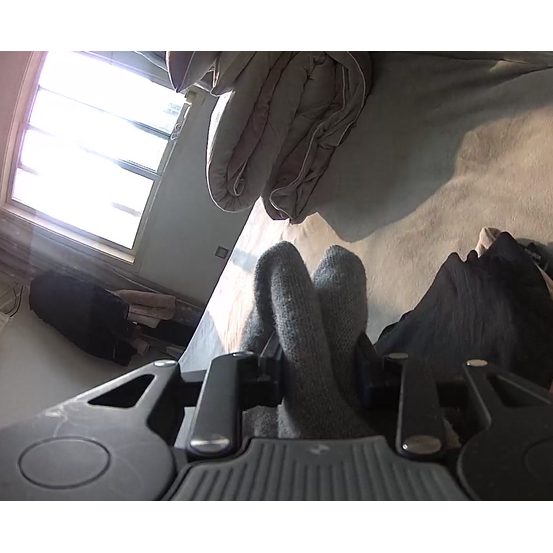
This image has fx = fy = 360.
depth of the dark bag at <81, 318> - 8 ft.
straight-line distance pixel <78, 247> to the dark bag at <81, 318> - 2 ft.
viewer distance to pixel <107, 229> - 9 ft.
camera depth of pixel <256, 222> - 4 ft.
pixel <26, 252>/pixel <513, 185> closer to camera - Pixel <513, 185>.
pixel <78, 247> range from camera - 8 ft.
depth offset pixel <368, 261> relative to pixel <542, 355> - 1 ft.
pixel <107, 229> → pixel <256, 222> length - 6 ft.
